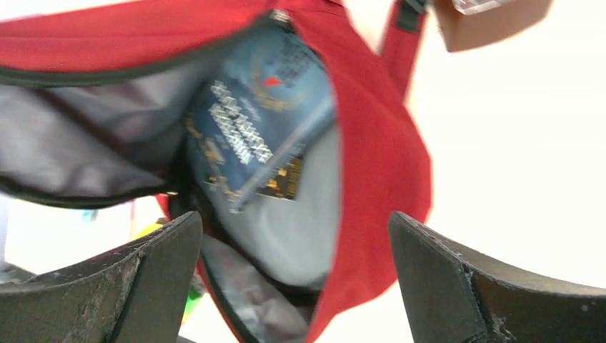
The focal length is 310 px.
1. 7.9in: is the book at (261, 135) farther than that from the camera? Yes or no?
yes
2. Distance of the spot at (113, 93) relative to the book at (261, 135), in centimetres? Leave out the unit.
14
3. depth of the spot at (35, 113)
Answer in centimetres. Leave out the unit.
23
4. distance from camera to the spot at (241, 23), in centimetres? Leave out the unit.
25
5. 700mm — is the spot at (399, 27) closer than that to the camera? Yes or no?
yes
